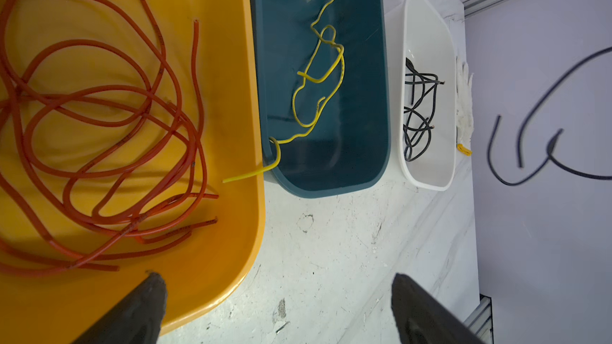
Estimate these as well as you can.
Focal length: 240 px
What is the vertical displacement of the yellow rectangular plastic tub near (14,318) from the gripper axis in the end effector's frame? Report lengths in mm. Leave out the unit. Count up as positive.
-29

How much more forward travel do the fingers need to be level with the yellow rectangular plastic tub near (14,318)? Report lengths in mm. Leave out the unit.
8

Lateral offset direction of the yellow rectangular plastic tub near (14,318) relative to the TCP: left or right?
left

